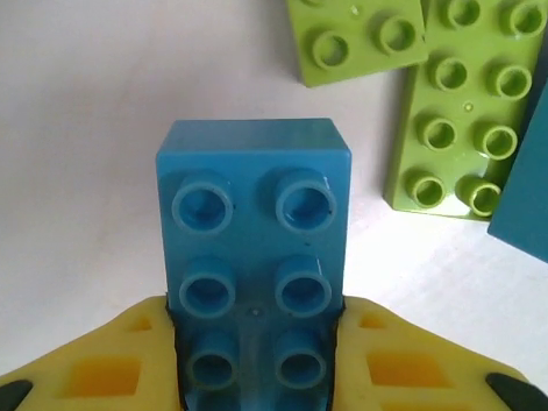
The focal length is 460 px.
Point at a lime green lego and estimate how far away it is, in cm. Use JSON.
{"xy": [465, 97], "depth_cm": 12.3}
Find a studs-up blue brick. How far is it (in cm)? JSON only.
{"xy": [254, 190], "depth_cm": 7.7}
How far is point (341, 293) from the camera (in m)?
0.083
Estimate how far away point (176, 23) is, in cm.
13.2
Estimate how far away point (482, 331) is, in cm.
14.9
